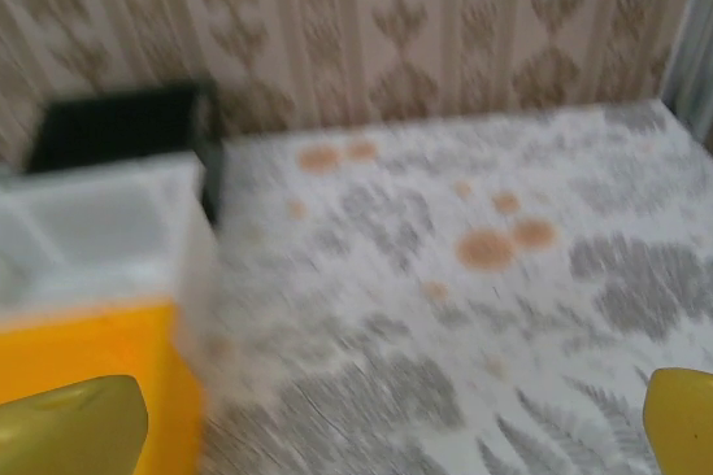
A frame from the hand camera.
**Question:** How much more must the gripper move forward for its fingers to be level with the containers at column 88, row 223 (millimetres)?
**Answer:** The approach-axis offset between the TCP and the containers at column 88, row 223 is 254 mm.

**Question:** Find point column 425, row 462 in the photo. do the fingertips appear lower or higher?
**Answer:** The fingertips are higher in the photo.

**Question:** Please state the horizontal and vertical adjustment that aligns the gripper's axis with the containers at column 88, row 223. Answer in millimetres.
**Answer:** In the gripper frame, pointing the fingers straight at the containers at column 88, row 223 calls for a shift of 215 mm to the left and 95 mm down.

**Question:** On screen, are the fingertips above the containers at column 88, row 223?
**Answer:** No.

